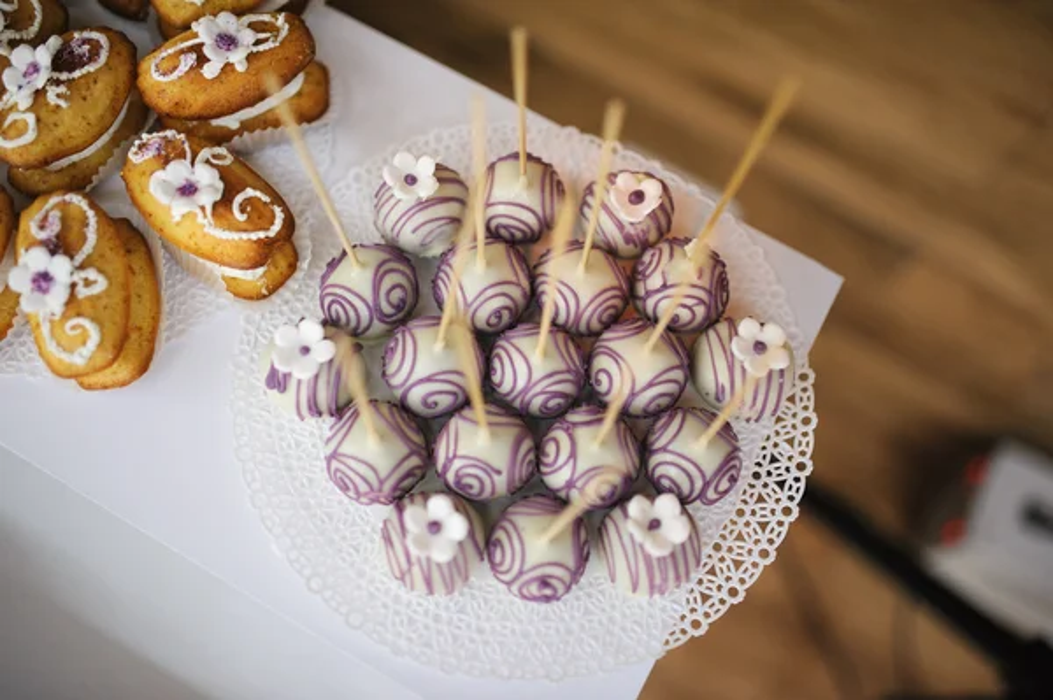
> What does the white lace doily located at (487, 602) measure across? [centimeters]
22.4 cm
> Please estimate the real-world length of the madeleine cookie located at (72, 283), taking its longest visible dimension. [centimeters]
around 7.2 cm
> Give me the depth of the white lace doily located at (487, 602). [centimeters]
Looks like 54.9 cm.
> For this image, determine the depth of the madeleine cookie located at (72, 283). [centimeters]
I'd say 54.8 cm.
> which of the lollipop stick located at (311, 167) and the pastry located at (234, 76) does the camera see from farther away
Probably the pastry.
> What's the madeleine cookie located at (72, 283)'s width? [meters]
Roughly 0.046 m.
